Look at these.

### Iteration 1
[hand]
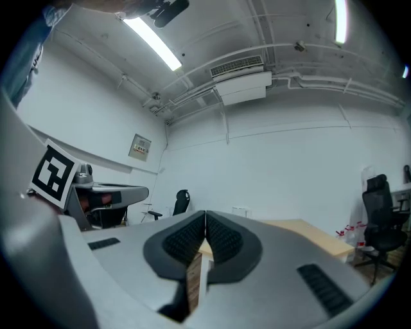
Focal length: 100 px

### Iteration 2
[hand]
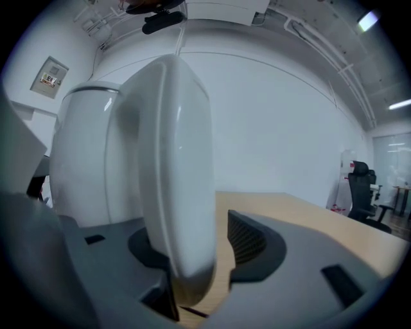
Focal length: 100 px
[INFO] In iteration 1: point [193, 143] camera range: 6.9ft
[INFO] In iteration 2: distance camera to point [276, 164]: 2.3ft
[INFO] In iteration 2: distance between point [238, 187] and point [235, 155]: 0.8ft
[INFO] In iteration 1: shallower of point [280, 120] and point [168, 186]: point [280, 120]
